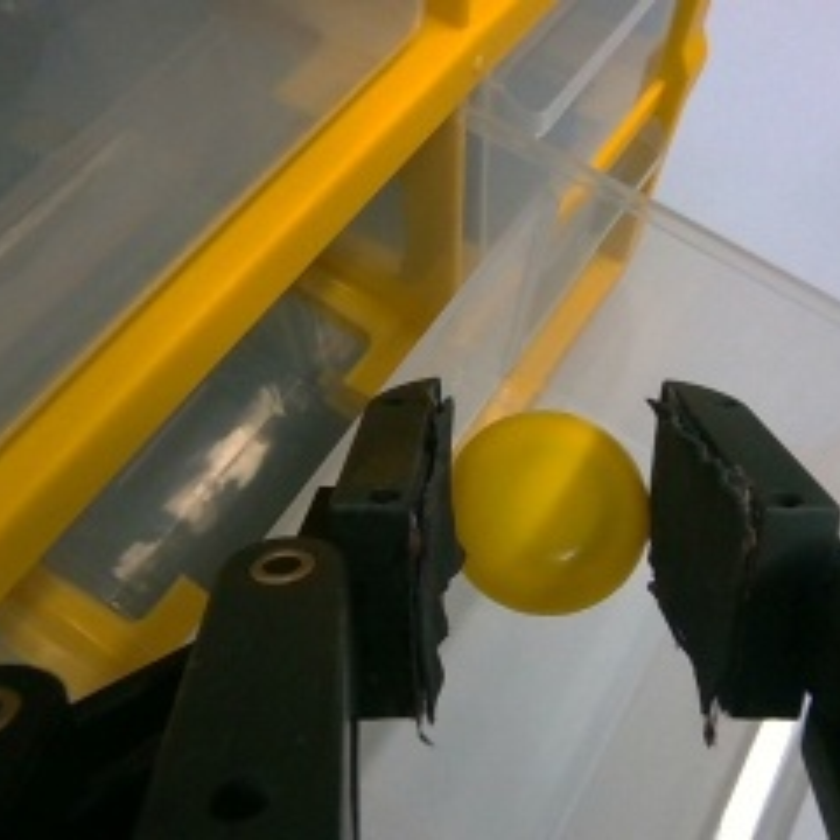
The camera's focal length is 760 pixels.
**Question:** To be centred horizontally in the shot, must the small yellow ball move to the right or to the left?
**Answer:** Left

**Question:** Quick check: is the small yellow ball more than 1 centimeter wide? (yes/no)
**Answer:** Yes

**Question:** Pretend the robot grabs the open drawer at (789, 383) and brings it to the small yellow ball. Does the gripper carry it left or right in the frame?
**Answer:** Left

